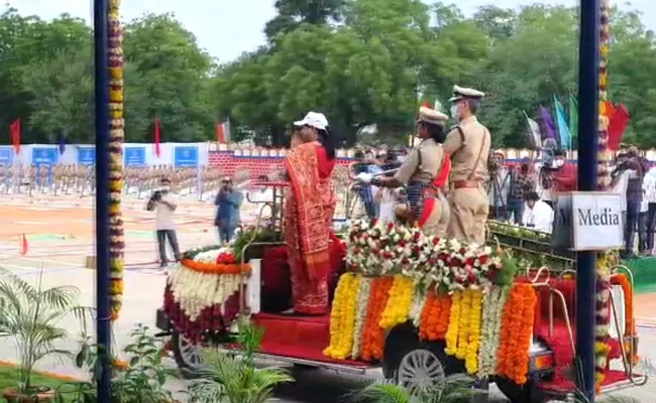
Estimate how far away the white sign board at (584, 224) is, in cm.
568.4
